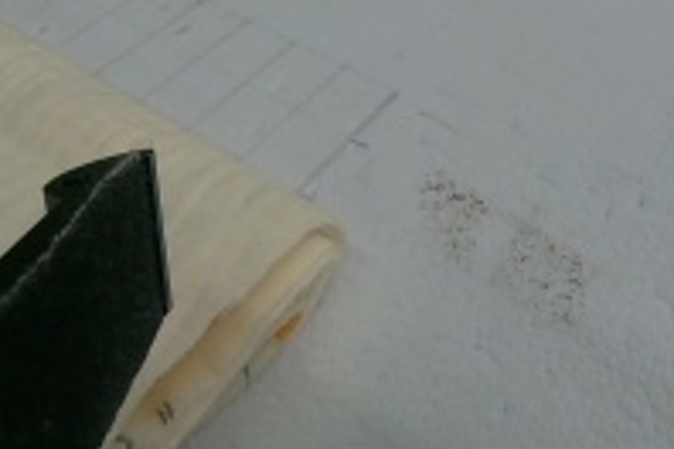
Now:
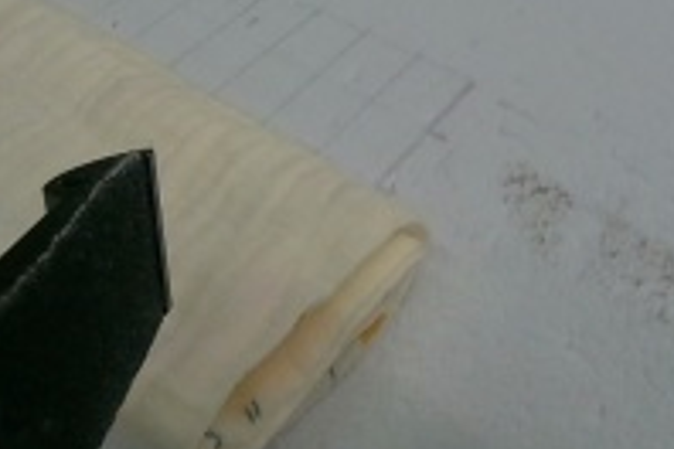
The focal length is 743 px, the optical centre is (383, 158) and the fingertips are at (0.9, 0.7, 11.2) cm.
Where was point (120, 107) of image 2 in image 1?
[39, 113]
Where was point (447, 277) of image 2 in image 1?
[363, 280]
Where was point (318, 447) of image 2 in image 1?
[229, 446]
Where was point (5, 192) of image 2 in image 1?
out of view
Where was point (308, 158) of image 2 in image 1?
[228, 164]
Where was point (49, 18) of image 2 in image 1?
out of view
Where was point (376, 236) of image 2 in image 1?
[290, 238]
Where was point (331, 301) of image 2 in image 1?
[245, 302]
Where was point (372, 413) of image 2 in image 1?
[284, 412]
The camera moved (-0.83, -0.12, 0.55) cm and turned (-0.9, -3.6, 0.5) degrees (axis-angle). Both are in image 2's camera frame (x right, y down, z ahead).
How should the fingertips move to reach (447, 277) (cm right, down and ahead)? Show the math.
Match in image 1: (363, 280)
Lens distortion: small
Corrected for the turn = (363, 280) rotated by (0.9, 3.6, -0.5) degrees = (411, 268)
Disparity in x = 411 - 447 = -36 px
Pixels from centre = 411 - 383 = 28 px
Depth = (focal length × move right - pixels from centre × move ahead) / disparity = (743 × (-0.83) - 28 × 0.55) / (-36) = (-616.69 - 15.4) / (-36) = -632.09 / (-36) = 17.6 cm
Right of the camera = (x - centre x) × depth / focal length = (447 - 383) × 17.6 / 743 = 1.5 cm
Down from the camera = (y - centre y) × depth / focal length = (277 - 158) × 17.6 / 743 = 2.8 cm
Offset = (right, down, depth) - fingertips = (1.5, 2.8, 17.6) - (0.9, 0.7, 11.2) = (0.6, 2.1, 6.4) cm
Between the fingers? no
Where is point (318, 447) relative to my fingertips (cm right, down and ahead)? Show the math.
Match in image 1: (229, 446)
Lens distortion: small
Corrected for the turn = (229, 446) rotated by (0.9, 3.6, -0.5) degrees = (280, 431)
Disparity in x = 280 - 318 = -38 px
Pixels from centre = 280 - 383 = -103 px
Depth = (focal length × move right - pixels from centre × move ahead) / disparity = (743 × (-0.83) - (-103) × 0.55) / (-38) = (-616.69 - (-56.65)) / (-38) = -560.04 / (-38) = 14.7 cm
Right of the camera = (x - centre x) × depth / focal length = (318 - 383) × 14.7 / 743 = -1.3 cm
Down from the camera = (y - centre y) × depth / focal length = (447 - 158) × 14.7 / 743 = 5.7 cm
Offset = (right, down, depth) - fingertips = (-1.3, 5.7, 14.7) - (0.9, 0.7, 11.2) = (-2.2, 5.0, 3.5) cm
Between the fingers? no
